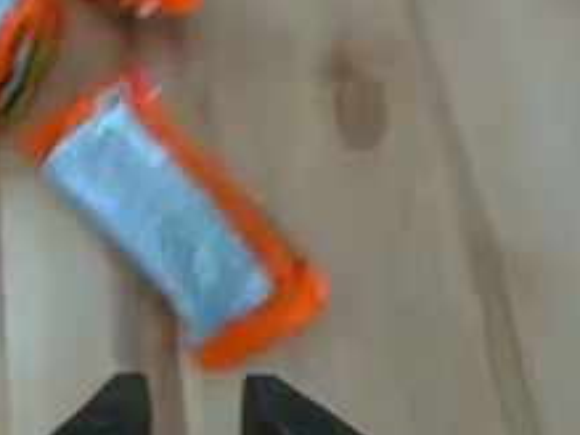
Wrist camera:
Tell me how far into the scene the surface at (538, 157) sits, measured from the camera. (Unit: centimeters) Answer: 29 cm
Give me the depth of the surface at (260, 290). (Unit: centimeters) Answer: 22 cm
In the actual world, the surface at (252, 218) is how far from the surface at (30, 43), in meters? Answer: 0.08 m
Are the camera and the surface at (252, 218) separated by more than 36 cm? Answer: no
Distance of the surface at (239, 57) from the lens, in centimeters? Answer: 27 cm
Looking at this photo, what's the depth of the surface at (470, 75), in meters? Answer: 0.29 m
